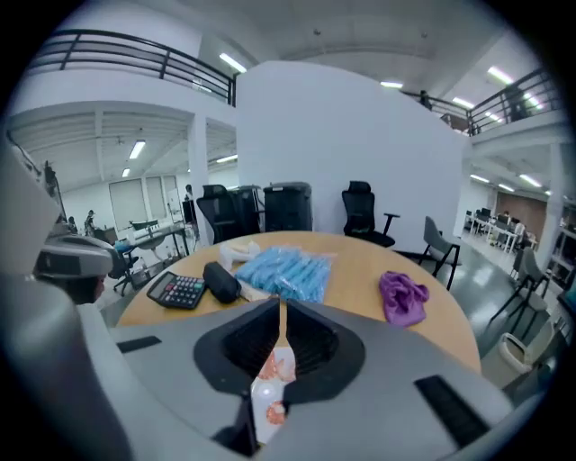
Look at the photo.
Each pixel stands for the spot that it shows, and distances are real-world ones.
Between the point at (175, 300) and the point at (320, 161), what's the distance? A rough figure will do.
About 216 cm.

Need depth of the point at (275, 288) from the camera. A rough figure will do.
About 32 cm.

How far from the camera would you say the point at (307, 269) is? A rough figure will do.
About 37 cm.

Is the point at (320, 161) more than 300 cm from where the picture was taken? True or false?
False.

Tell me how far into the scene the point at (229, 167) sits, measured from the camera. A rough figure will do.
About 375 cm.

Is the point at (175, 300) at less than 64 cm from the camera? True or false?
True.

